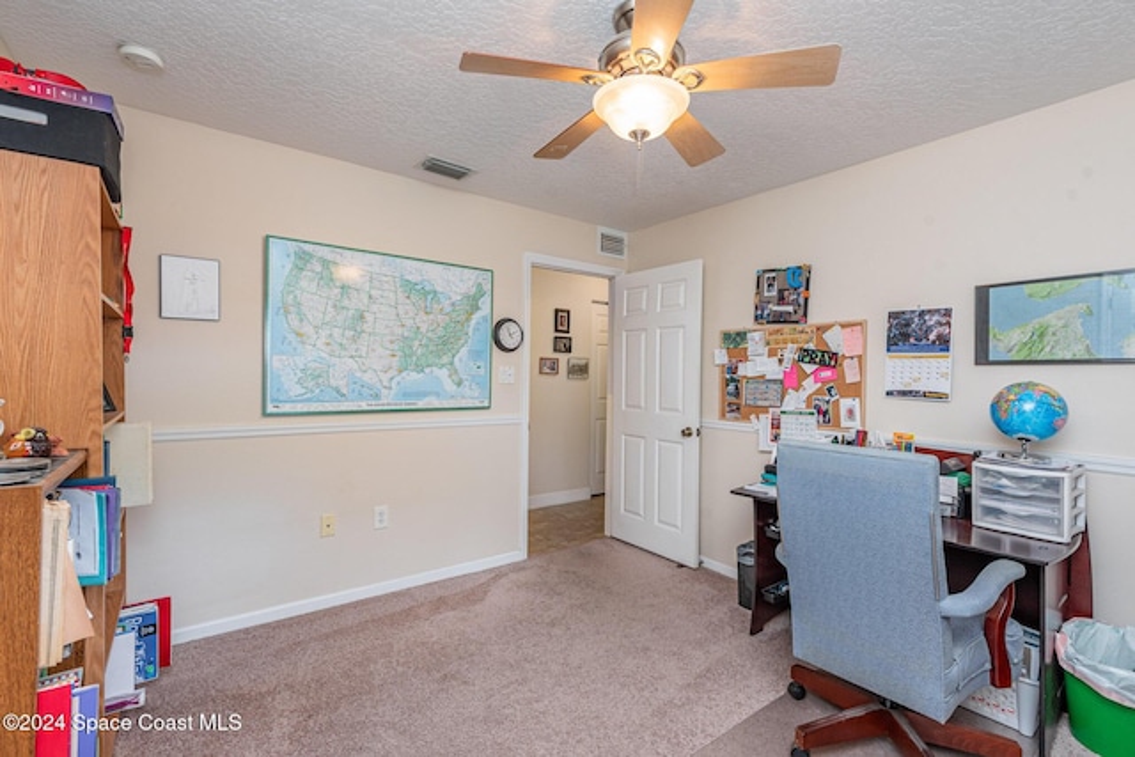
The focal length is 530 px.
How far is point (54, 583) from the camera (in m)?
1.119
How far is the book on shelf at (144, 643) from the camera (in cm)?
212.7
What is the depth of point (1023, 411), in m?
1.975
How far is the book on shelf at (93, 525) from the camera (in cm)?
134.0
